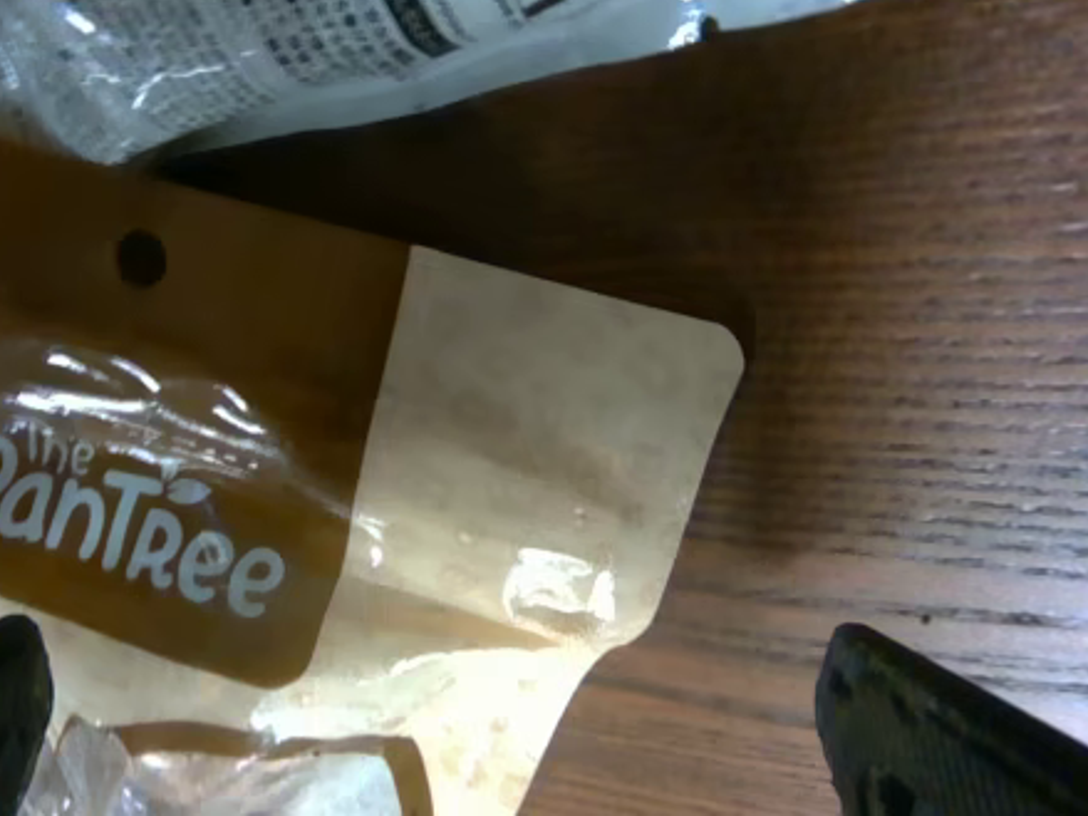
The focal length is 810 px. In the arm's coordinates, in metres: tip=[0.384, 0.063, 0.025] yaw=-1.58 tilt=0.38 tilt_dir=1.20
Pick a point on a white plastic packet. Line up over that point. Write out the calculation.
White plastic packet: at (117, 35)
Going straight down, the gripper lands at: (481, 577)
Gap right in the picture: about -0.047 m
Gap up in the picture: about 0.072 m
Picture right, in the arm's axes = (cos(yaw), sin(yaw)) = (cos(-1.58), sin(-1.58)) = (-0.009, -1.000)
Picture up, in the arm's axes = (-sin(yaw), cos(yaw)) = (1.000, -0.009)
Move = gap right * picture right + gap up * picture up = -0.047 * (-0.009, -1.000) + 0.072 * (1.000, -0.009) = (0.072, 0.046) m
New position = tip + move = (0.384, 0.063) + (0.072, 0.046) = (0.456, 0.109) m
Distance to move = sqrt(0.072^2 + 0.046^2) = 0.085 m
Lined up already (within 0.02 m)? 0.085 >= 0.02, so no
